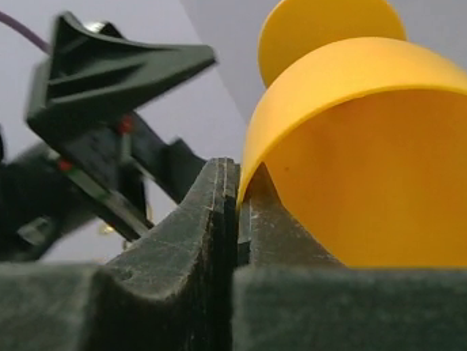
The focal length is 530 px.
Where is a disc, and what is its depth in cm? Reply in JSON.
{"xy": [321, 14], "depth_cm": 26.0}
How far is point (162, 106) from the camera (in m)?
0.871
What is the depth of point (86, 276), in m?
0.034
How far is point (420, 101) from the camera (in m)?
0.174
